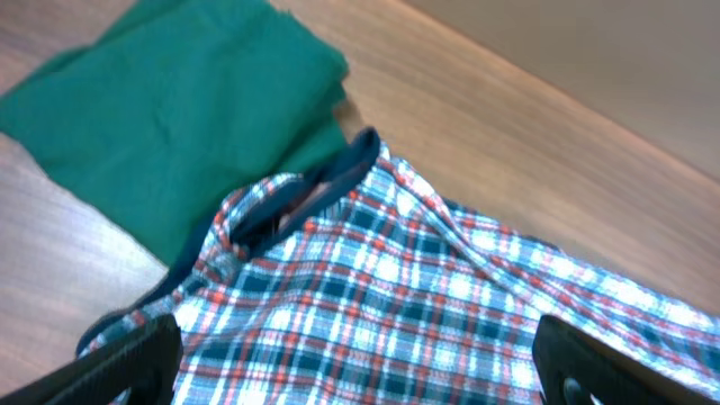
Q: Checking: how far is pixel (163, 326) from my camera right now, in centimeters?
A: 8.7
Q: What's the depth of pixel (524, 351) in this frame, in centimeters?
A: 38.0
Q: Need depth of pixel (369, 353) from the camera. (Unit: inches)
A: 13.5
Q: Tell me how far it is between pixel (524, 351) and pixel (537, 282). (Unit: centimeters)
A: 7.3
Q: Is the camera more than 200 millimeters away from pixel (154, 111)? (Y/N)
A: Y.
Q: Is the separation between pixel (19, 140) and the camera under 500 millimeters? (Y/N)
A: Y.
